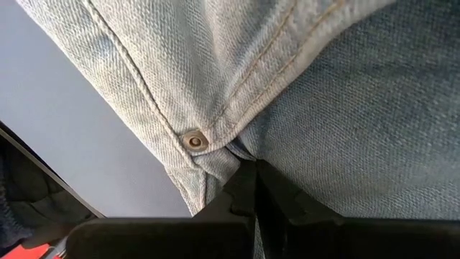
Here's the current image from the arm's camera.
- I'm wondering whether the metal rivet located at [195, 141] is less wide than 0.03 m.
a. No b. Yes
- b
